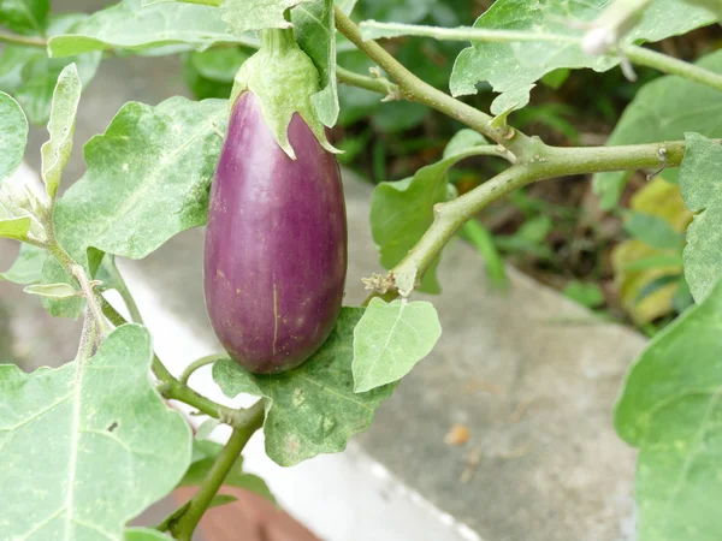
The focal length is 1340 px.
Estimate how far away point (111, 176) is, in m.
0.62
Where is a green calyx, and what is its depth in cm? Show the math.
Location: (283, 87)
Edge pixels: (262, 33), (330, 152)
Size in the image = sqrt((330 - 262)^2 + (152 - 33)^2) = 137 px
Physical size: about 5.9 cm
Depth = focal length * physical size / size in the image = 1340 * 5.9 / 137 = 57.7 cm
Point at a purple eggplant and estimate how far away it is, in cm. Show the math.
Location: (274, 243)
Edge pixels: (248, 91), (274, 370)
Size in the image = sqrt((274 - 248)^2 + (370 - 91)^2) = 280 px
Physical size: about 12.3 cm
Depth = focal length * physical size / size in the image = 1340 * 12.3 / 280 = 58.9 cm
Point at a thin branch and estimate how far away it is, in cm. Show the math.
Location: (524, 177)
Edge pixels: (372, 295), (682, 141)
Size in the image = sqrt((682 - 372)^2 + (295 - 141)^2) = 346 px
Physical size: about 16.1 cm
Depth = focal length * physical size / size in the image = 1340 * 16.1 / 346 = 62.4 cm
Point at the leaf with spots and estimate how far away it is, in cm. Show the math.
Location: (140, 183)
Edge pixels: (53, 313), (214, 101)
Size in the image = sqrt((214 - 53)^2 + (313 - 101)^2) = 266 px
Physical size: about 12.4 cm
Depth = focal length * physical size / size in the image = 1340 * 12.4 / 266 = 62.5 cm
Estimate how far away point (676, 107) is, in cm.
81.4
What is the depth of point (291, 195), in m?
0.57
